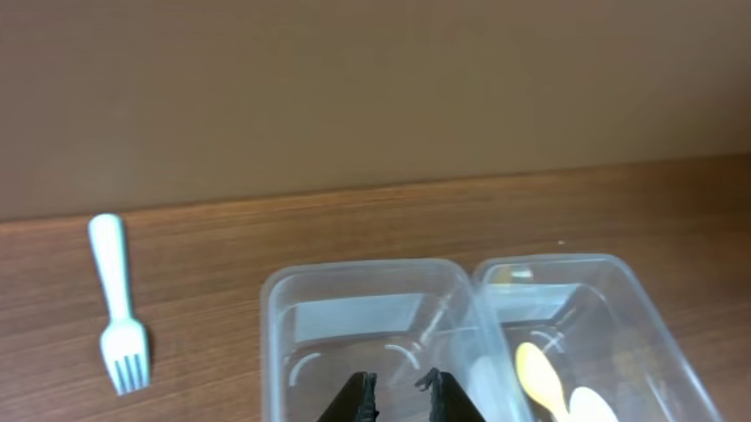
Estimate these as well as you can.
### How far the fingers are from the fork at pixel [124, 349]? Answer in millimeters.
290 millimetres

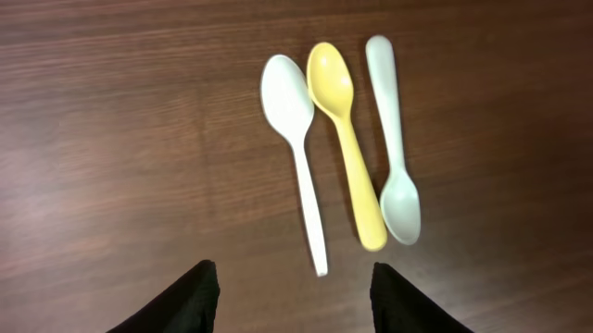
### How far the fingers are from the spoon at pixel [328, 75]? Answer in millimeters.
160 millimetres

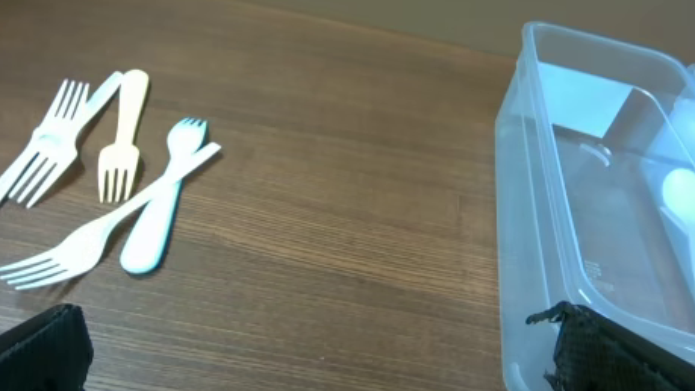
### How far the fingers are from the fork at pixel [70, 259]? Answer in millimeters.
235 millimetres

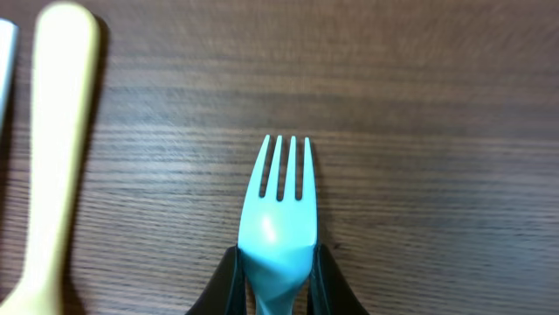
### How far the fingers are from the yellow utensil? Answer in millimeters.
118 millimetres

